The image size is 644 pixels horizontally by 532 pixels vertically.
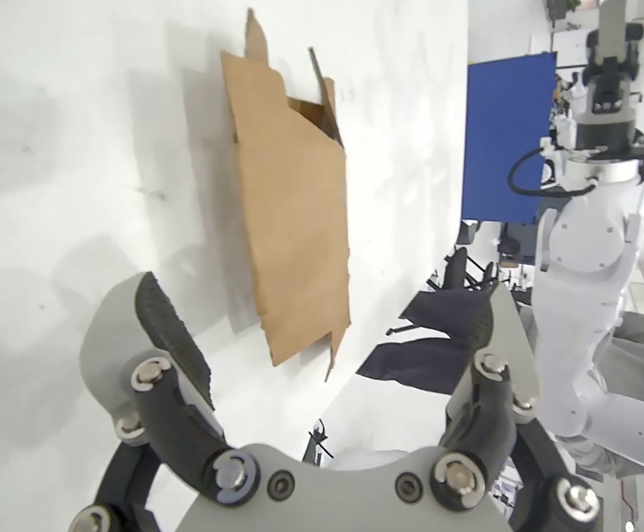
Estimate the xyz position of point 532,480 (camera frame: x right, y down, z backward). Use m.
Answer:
(0.054, 0.055, -0.069)

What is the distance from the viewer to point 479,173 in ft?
4.074

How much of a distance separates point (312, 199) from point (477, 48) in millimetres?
3659

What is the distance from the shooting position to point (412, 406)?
112.98 inches

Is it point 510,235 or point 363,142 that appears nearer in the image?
point 363,142

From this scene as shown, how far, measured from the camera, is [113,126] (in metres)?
0.131

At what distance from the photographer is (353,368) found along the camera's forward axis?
0.343m

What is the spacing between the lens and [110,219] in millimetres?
135

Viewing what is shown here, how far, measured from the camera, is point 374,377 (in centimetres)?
109.5

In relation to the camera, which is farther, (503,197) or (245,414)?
(503,197)

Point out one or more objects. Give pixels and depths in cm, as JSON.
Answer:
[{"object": "carton", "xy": [292, 201], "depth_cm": 17.1}]

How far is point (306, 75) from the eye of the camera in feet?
0.719

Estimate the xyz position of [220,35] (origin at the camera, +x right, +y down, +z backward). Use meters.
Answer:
(-0.055, -0.124, -0.163)

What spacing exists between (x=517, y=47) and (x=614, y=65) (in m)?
5.689

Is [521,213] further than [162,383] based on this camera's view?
Yes

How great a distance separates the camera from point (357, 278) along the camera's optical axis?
0.324 m

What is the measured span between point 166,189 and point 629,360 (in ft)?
3.453

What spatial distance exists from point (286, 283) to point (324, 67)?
0.567 ft
